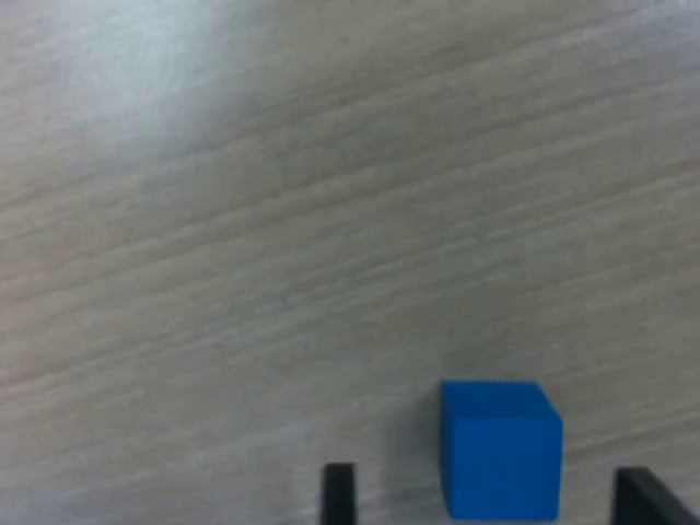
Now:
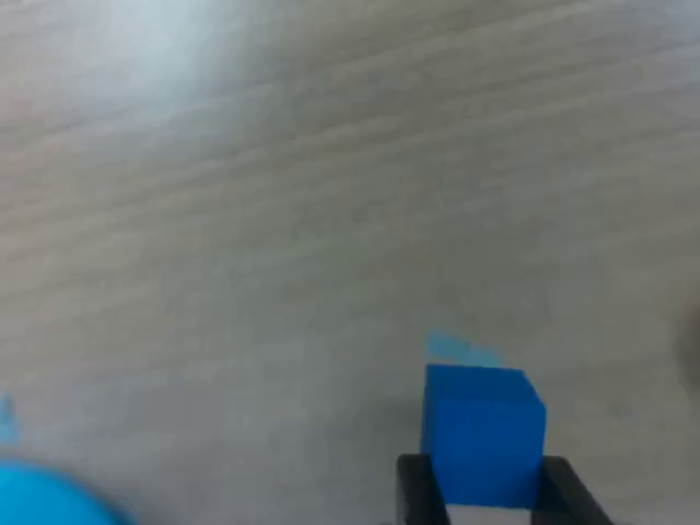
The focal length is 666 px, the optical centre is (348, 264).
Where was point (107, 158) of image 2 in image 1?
[81, 226]
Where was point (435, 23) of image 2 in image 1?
[428, 62]
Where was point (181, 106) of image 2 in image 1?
[157, 166]
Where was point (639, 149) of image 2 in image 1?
[659, 184]
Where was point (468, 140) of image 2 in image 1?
[471, 185]
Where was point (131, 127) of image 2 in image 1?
[105, 192]
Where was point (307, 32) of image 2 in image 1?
[289, 79]
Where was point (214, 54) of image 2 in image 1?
[190, 109]
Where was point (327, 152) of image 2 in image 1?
[319, 206]
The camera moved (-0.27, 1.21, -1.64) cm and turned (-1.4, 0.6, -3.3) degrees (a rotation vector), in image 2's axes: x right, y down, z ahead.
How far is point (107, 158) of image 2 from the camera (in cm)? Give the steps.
Match in image 1: (81, 226)
Lens distortion: small
Without the rotation = (81, 226) rotated by (1.4, -0.6, 3.3) degrees = (75, 194)
Disparity in y = 194 - 158 = 36 px
Pixels from centre = 194 - 264 = -70 px
Depth = (focal length * move down - pixels from centre * move ahead) / disparity = (666 * 1.21 - (-70) * (-1.64)) / 36 = (805.86 - 114.8) / 36 = 691.06 / 36 = 19.2 cm
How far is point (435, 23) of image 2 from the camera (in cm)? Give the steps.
Match in image 1: (428, 62)
Lens distortion: small
Without the rotation = (428, 62) rotated by (1.4, -0.6, 3.3) degrees = (434, 49)
Disparity in y = 49 - 23 = 26 px
Pixels from centre = 49 - 264 = -215 px
Depth = (focal length * move down - pixels from centre * move ahead) / disparity = (666 * 1.21 - (-215) * (-1.64)) / 26 = (805.86 - 352.6) / 26 = 453.26 / 26 = 17.4 cm
